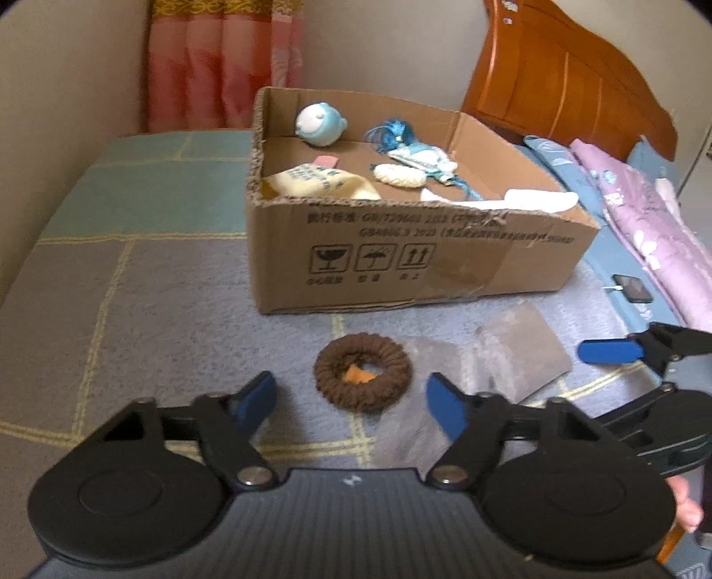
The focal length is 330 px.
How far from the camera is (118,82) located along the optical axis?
0.328m

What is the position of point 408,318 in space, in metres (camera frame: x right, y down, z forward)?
(0.035, 0.012, 0.211)

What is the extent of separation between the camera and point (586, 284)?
282 mm

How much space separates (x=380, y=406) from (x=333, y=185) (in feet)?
0.443

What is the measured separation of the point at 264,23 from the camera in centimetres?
44.7

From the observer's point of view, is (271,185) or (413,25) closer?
(271,185)

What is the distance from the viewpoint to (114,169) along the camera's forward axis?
262 mm

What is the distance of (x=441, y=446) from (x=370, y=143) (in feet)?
1.112

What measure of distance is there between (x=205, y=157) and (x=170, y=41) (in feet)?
1.240

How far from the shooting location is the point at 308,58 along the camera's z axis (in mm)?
815

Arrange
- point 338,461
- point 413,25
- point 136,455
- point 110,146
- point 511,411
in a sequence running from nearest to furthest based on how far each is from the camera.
1. point 136,455
2. point 511,411
3. point 338,461
4. point 110,146
5. point 413,25

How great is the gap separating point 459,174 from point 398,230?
0.248m

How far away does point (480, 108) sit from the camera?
0.883 metres

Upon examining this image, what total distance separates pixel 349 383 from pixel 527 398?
12.0 cm

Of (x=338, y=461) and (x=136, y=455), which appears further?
(x=338, y=461)

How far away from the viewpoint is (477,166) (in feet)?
1.163

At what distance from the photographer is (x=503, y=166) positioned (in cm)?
31.0

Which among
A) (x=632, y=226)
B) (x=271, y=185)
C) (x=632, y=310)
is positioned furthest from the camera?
(x=632, y=226)

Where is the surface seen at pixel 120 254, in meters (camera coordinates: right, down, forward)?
(-0.168, -0.033, 0.195)

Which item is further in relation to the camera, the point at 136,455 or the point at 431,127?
the point at 431,127

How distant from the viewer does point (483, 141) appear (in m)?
0.335

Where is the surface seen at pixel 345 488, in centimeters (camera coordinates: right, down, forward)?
(-0.1, 3.7, 5.7)

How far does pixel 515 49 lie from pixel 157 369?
1216mm
